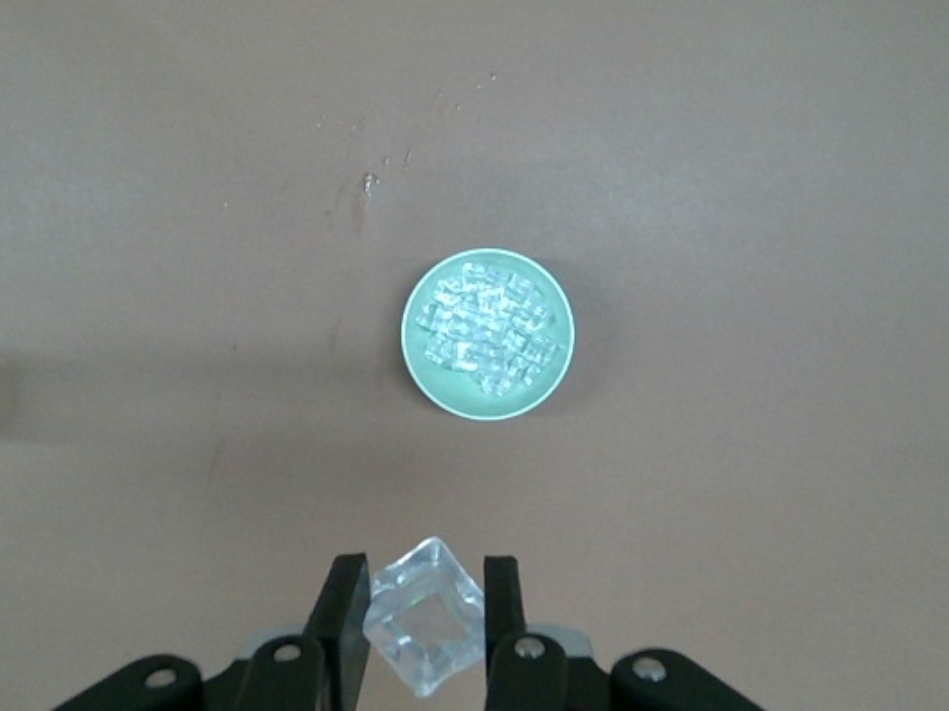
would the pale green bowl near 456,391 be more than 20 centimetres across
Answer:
Nope
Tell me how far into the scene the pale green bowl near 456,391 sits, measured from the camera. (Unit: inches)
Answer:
~22.7 inches
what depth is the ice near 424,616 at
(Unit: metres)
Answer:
~0.174 metres
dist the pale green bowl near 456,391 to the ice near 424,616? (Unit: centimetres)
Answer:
~40.3 centimetres
